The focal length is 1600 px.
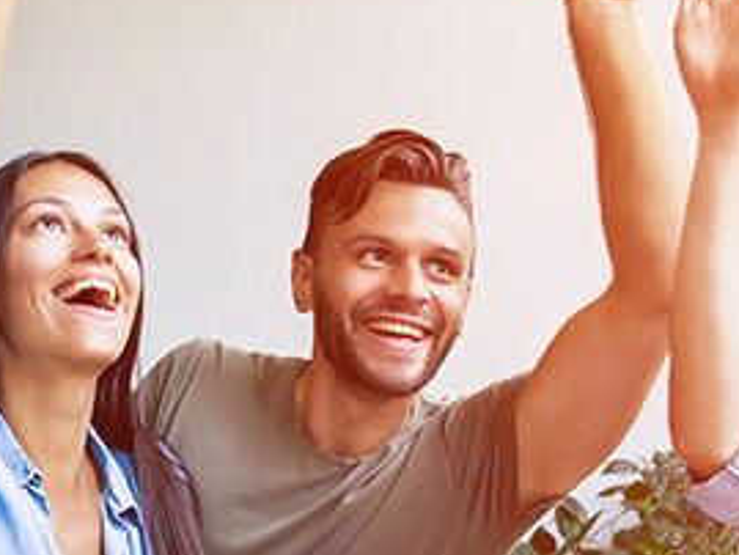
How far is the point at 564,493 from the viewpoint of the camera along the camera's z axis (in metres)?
1.88

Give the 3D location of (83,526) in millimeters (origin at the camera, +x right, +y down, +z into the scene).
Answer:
(-310, 270, 1713)

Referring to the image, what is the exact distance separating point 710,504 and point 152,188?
0.92 m

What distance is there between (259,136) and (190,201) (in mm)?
123

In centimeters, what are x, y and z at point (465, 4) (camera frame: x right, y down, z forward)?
(12, -35, 209)

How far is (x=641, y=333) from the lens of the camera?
68.1 inches

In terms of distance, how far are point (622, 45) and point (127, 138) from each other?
705mm

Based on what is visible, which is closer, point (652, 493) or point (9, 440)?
point (9, 440)

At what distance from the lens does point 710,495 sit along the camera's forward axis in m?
1.45

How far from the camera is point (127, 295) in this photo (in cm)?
175

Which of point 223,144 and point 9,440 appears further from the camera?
point 223,144

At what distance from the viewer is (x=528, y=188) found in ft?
6.67

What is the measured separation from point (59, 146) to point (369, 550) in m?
0.67

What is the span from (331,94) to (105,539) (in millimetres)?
679

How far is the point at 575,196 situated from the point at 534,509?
0.41 m

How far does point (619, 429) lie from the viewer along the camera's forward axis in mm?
1805

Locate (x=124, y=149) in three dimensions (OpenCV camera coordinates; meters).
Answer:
(-0.32, -0.16, 2.09)

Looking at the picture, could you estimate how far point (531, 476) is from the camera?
1855 mm

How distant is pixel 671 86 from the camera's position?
2.05m

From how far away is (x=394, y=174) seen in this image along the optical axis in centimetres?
192
